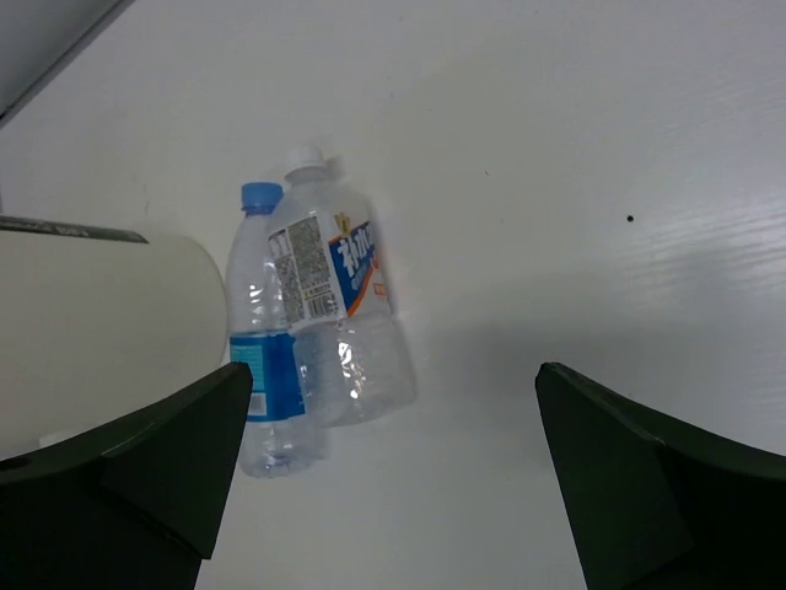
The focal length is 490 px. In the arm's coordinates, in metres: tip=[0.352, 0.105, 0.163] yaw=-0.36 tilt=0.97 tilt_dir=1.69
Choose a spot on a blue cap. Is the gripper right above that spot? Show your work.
Blue cap: at (260, 196)
Going straight down, the gripper lands at: (551, 327)
Gap right in the image ≈ -0.204 m
Gap up in the image ≈ 0.093 m
Image right, in the arm's axes = (cos(yaw), sin(yaw)) = (cos(-0.36), sin(-0.36)) = (0.936, -0.352)
Image up, in the arm's axes = (-sin(yaw), cos(yaw)) = (0.352, 0.936)
Move = gap right · image right + gap up · image up = -0.204 · (0.936, -0.352) + 0.093 · (0.352, 0.936) = (-0.158, 0.159) m
New position = tip + move = (0.352, 0.105) + (-0.158, 0.159) = (0.194, 0.264) m
Length of the move = √((-0.158)² + 0.159²) = 0.224 m
Lined up (within 0.02 m)? 0.224 ≥ 0.02, so no
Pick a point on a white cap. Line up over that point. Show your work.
White cap: at (307, 156)
Going straight down, the gripper lands at: (551, 327)
Gap right in the image ≈ -0.175 m
Gap up in the image ≈ 0.122 m
Image right, in the arm's axes = (cos(yaw), sin(yaw)) = (cos(-0.36), sin(-0.36)) = (0.936, -0.352)
Image up, in the arm's axes = (-sin(yaw), cos(yaw)) = (0.352, 0.936)
Move = gap right · image right + gap up · image up = -0.175 · (0.936, -0.352) + 0.122 · (0.352, 0.936) = (-0.121, 0.176) m
New position = tip + move = (0.352, 0.105) + (-0.121, 0.176) = (0.231, 0.281) m
Length of the move = √((-0.121)² + 0.176²) = 0.214 m
Already lined up (within 0.02 m)? 0.214 ≥ 0.02, so no
